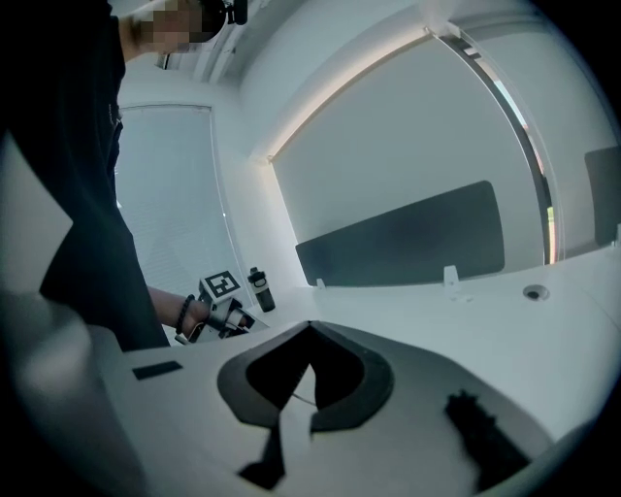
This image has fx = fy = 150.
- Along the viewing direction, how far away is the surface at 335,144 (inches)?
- 24.9 in
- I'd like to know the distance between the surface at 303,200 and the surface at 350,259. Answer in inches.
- 19.9 in
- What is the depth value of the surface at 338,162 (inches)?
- 25.8 in
